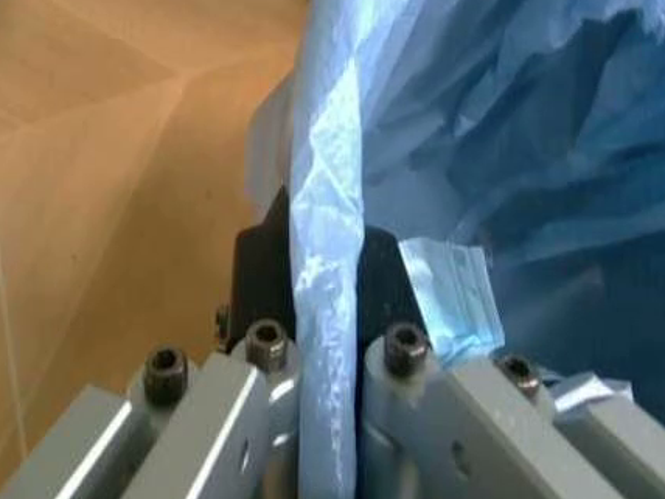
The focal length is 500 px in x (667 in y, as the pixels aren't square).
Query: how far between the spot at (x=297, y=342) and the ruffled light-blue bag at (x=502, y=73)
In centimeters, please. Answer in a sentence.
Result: From the spot at (x=297, y=342) to the ruffled light-blue bag at (x=502, y=73) it is 14.8 cm.
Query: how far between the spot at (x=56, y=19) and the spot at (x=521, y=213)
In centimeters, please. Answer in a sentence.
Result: From the spot at (x=56, y=19) to the spot at (x=521, y=213) it is 45.5 cm.
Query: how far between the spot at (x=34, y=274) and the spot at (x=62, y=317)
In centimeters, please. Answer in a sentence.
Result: From the spot at (x=34, y=274) to the spot at (x=62, y=317) it is 3.9 cm.
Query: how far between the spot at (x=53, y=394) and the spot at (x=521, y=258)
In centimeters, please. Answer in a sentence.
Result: From the spot at (x=53, y=394) to the spot at (x=521, y=258) it is 34.2 cm.
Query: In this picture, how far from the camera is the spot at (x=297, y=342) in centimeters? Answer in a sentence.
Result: By my estimate, the spot at (x=297, y=342) is 9.5 cm from the camera.
